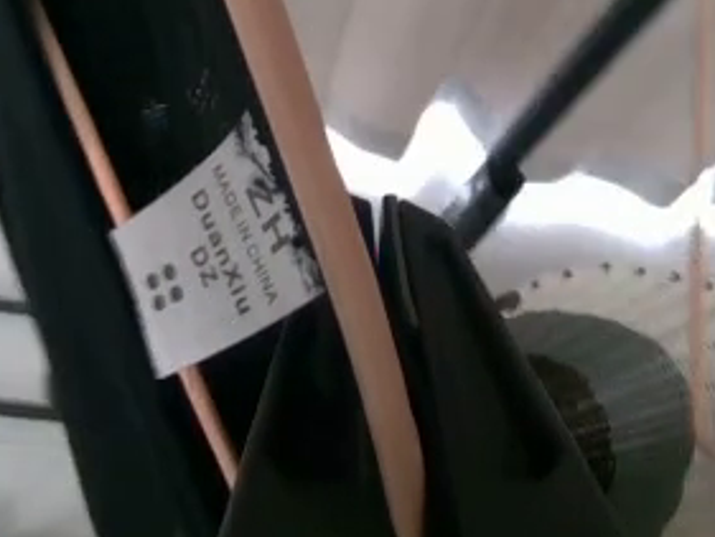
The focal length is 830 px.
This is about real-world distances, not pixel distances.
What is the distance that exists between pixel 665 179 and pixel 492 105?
0.36 m

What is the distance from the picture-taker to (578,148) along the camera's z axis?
4.083 ft

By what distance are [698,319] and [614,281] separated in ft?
0.42

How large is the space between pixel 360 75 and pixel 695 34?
40.3 centimetres

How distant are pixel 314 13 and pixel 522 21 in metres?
0.24

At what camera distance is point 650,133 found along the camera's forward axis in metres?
1.19

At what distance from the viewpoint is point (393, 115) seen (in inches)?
44.91

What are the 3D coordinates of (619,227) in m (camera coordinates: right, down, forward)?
(0.424, -0.068, 1.373)

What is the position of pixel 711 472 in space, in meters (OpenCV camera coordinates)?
(0.359, 0.207, 0.868)

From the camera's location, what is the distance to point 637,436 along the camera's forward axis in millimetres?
1031

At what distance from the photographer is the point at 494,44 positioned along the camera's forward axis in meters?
1.00

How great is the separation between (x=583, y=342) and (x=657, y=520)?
0.22 metres

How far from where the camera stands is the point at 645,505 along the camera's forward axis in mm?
957

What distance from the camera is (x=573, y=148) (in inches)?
49.00

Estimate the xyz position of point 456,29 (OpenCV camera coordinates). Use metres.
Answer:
(0.115, -0.283, 0.976)

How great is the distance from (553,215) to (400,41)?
1.570 feet

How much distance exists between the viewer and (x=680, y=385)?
96.6 centimetres

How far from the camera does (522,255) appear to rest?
132.5 cm
